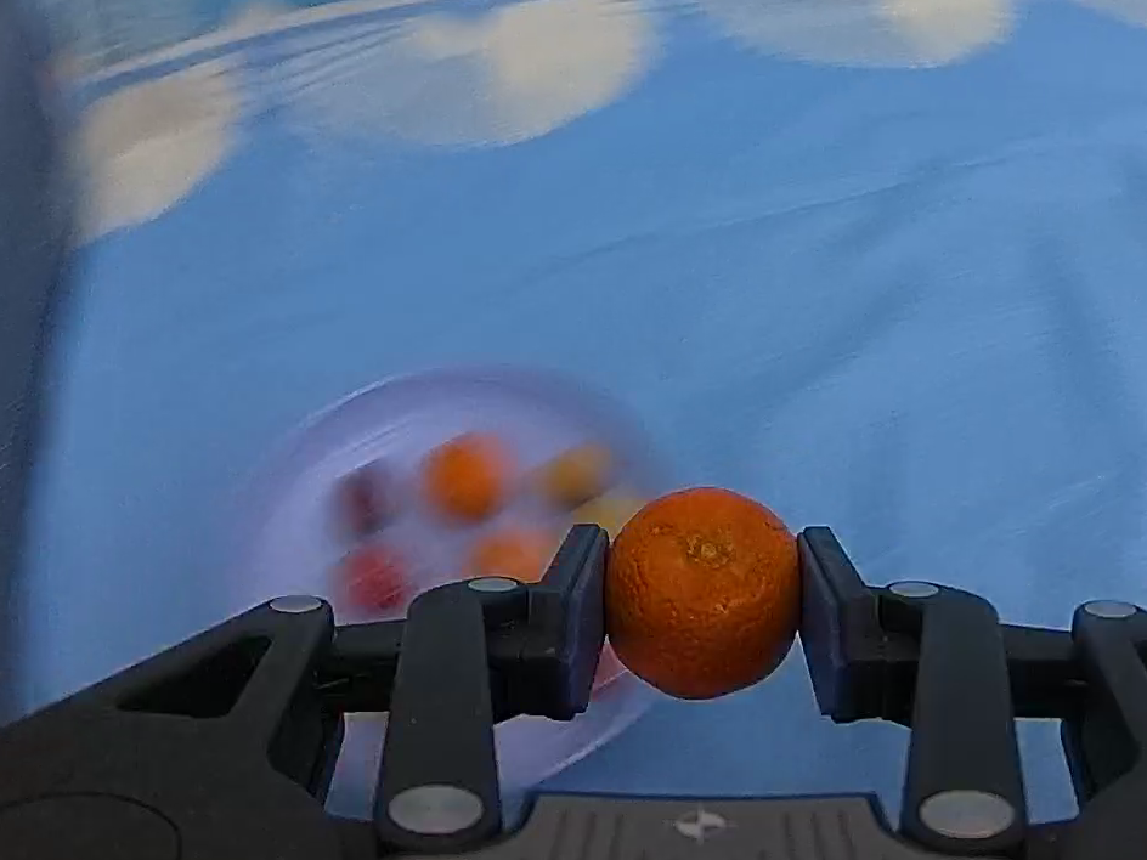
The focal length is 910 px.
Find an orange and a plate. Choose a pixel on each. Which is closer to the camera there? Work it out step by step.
Orange: at (704, 571), depth ≈ 13.0 cm
Plate: at (393, 424), depth ≈ 39.9 cm
Compare the depths: 13.0 < 39.9
Closer: orange
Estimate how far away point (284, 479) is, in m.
0.37
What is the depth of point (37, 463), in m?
0.37
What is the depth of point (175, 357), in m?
0.43
